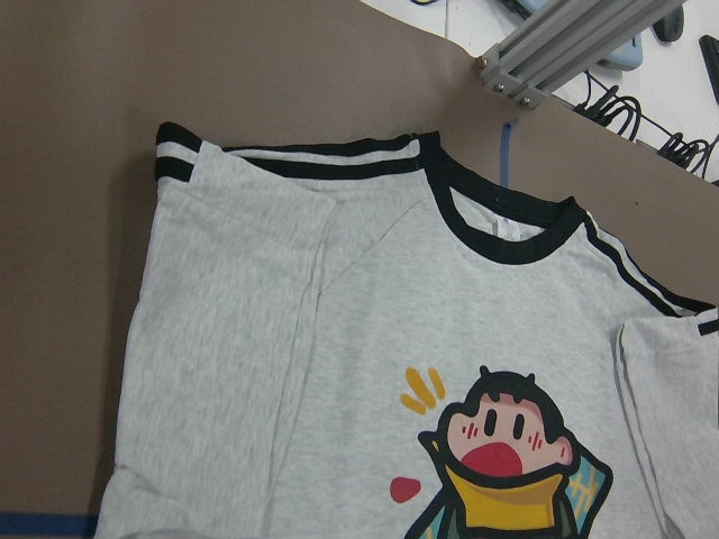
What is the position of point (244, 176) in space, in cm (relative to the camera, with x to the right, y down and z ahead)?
(-7.3, -6.1, 33.1)

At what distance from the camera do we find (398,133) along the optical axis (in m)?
0.417

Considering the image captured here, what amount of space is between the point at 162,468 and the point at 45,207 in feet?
0.498

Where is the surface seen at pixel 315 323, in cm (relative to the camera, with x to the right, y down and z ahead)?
(-2.9, 3.3, 33.5)

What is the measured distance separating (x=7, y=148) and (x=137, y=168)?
2.56 inches

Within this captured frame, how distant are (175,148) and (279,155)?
0.076 meters

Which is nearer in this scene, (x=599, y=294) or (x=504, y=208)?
(x=504, y=208)

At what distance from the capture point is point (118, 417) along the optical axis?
264 millimetres

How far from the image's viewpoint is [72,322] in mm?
272

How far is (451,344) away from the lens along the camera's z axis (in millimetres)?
383

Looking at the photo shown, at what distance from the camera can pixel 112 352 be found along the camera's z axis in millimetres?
278

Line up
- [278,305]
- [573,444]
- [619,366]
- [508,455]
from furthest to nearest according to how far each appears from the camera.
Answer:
[619,366] > [573,444] > [508,455] > [278,305]

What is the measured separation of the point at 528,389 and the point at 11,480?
338 millimetres

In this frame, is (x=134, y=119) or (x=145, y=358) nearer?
(x=145, y=358)

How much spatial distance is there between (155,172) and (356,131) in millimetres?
158

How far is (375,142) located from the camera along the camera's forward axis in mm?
397

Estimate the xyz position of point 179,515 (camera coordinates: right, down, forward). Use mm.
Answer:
(-92, 124, 265)

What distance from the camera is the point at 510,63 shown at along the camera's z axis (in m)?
0.448

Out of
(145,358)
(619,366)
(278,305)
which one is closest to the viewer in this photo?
(145,358)

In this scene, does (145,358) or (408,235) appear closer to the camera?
(145,358)

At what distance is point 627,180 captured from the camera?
21.84 inches

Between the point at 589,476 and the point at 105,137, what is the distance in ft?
1.393

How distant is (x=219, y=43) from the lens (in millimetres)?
358
